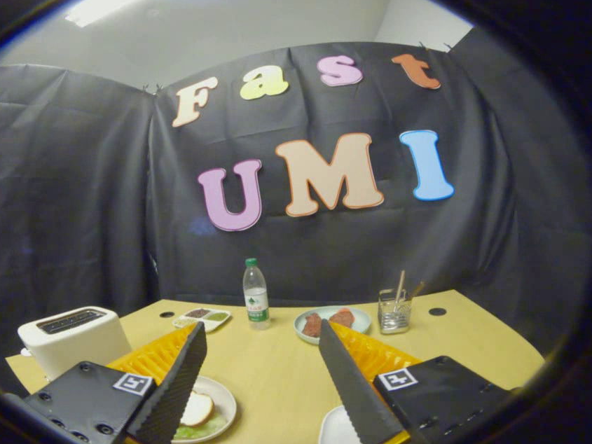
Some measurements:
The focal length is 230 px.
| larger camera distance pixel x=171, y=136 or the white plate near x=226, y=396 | pixel x=171, y=136 |
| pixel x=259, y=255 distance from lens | 37.6 inches |
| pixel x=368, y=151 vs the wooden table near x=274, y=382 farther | pixel x=368, y=151 |
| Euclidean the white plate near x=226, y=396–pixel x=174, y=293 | 34.0 inches |
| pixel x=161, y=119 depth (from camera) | 42.3 inches |
